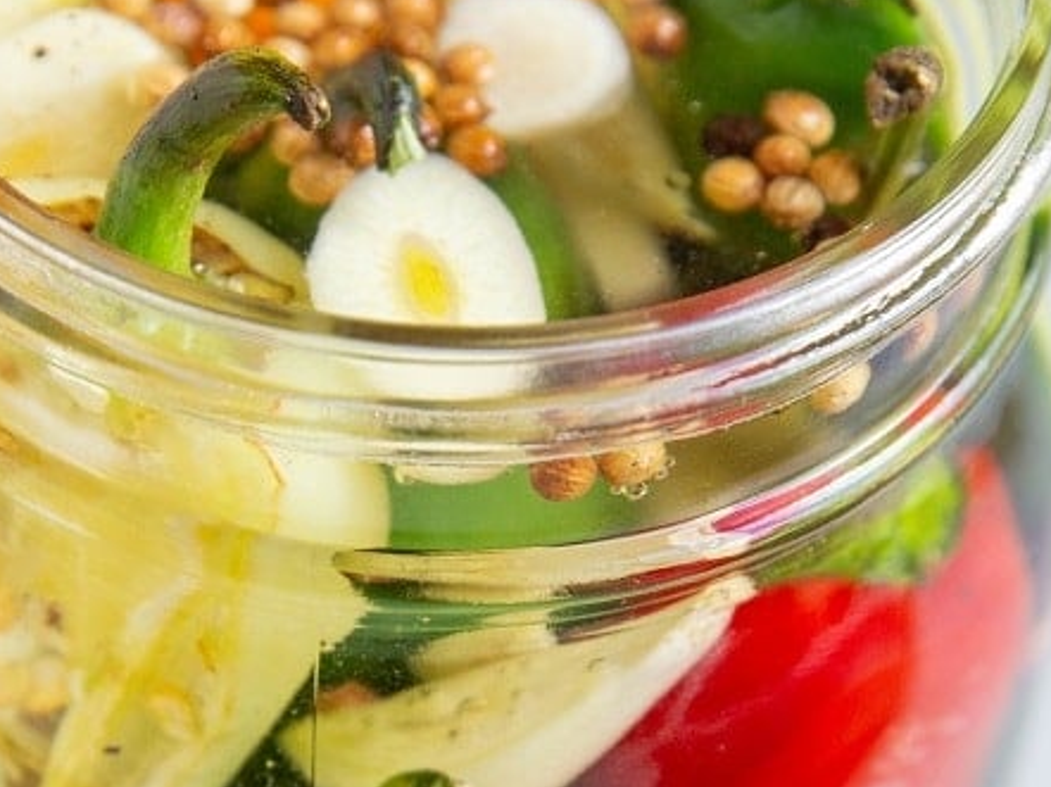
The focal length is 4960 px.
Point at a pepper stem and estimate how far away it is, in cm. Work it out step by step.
Location: (198, 150)
Edges: (112, 243), (281, 58)
Span in the image = sqrt((281 - 112)^2 + (243 - 58)^2) = 251 px
True span: about 1.5 cm
Distance = focal length * true span / span in the image = 4960 * 1.5 / 251 = 29.6 cm
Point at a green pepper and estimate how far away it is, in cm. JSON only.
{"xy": [788, 13], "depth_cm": 33.0}
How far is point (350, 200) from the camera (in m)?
0.312
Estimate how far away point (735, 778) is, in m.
0.322
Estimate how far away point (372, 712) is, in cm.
31.1
